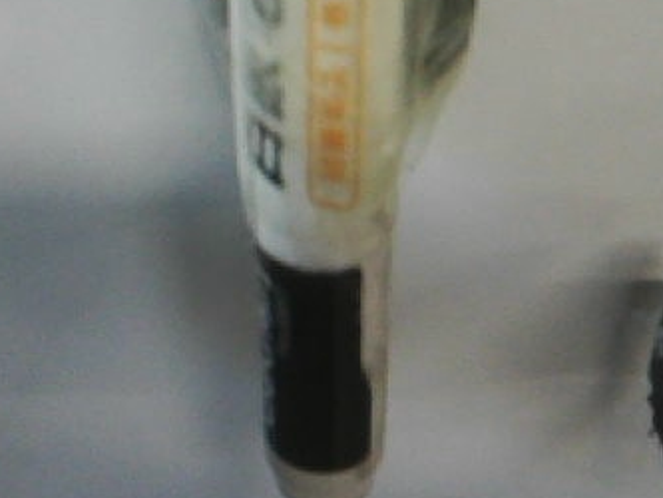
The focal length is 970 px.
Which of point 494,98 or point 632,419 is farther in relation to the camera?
point 632,419

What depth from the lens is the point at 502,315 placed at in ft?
0.45

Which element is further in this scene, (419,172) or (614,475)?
(614,475)

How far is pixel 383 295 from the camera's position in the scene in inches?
4.03

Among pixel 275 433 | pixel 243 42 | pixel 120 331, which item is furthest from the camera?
pixel 120 331

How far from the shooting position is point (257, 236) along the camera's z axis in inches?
3.86

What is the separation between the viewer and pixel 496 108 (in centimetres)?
11.8

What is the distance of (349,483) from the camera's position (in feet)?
0.39

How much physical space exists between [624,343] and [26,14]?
0.298 feet

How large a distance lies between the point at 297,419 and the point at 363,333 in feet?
0.05

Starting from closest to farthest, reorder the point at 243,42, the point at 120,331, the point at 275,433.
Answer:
the point at 243,42 → the point at 275,433 → the point at 120,331

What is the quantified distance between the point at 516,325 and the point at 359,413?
0.118 feet

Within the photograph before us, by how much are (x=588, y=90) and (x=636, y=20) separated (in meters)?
0.01

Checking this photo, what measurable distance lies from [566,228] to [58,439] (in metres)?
0.09

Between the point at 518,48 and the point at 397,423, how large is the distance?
65 millimetres

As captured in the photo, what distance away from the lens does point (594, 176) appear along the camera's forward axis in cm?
12.3

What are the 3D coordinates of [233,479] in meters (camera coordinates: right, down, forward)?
(-0.016, 0.037, 0.165)

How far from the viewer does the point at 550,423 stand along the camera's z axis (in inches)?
5.92

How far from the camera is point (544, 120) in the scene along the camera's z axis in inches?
4.67

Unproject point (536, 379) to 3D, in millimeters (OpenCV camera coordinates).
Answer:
(29, 18, 145)

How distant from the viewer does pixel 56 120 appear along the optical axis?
0.12m

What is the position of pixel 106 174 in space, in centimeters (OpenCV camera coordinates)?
(-3.0, -1.0, 12.9)

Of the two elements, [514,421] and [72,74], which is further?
[514,421]
